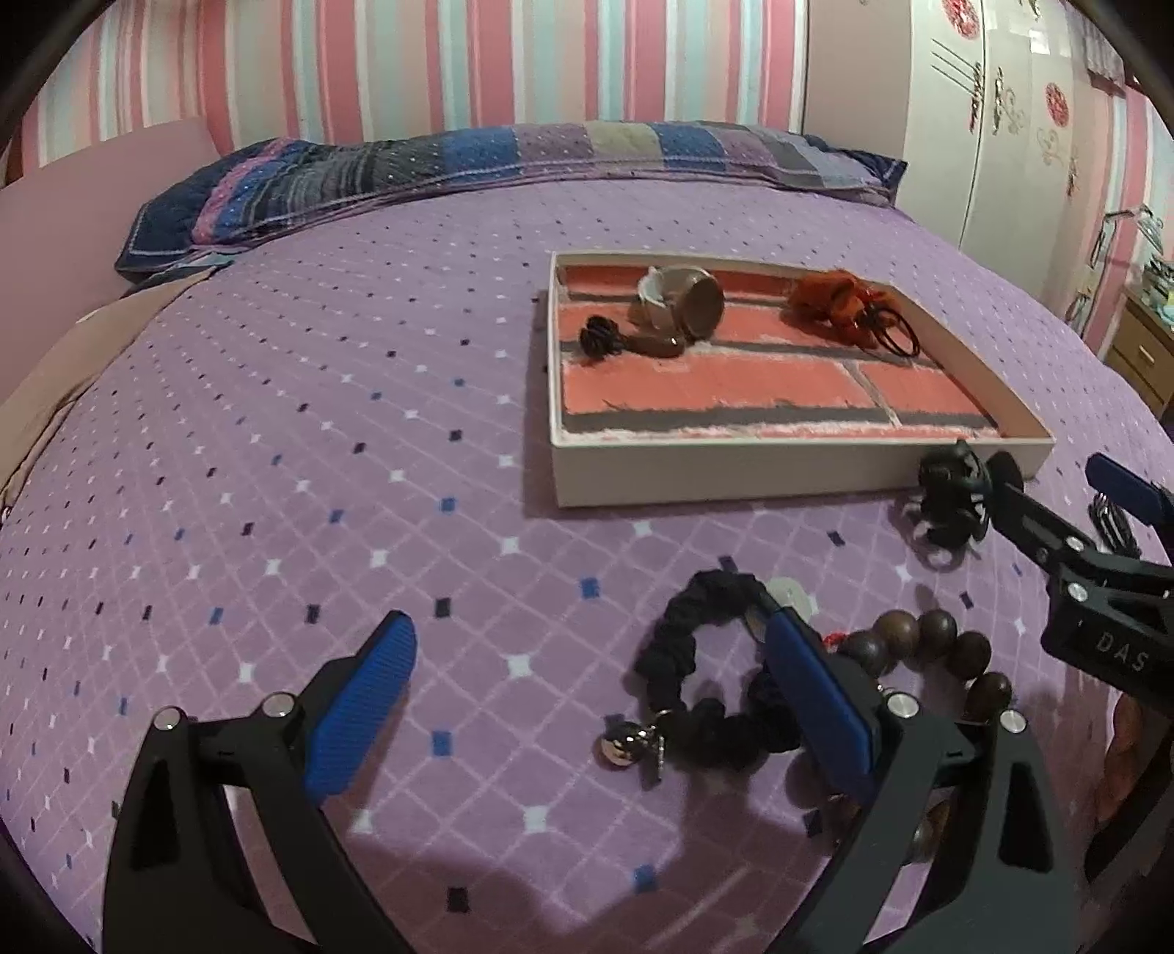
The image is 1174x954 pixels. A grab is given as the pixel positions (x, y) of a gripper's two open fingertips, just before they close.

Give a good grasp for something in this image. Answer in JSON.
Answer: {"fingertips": [[666, 567], [725, 795]]}

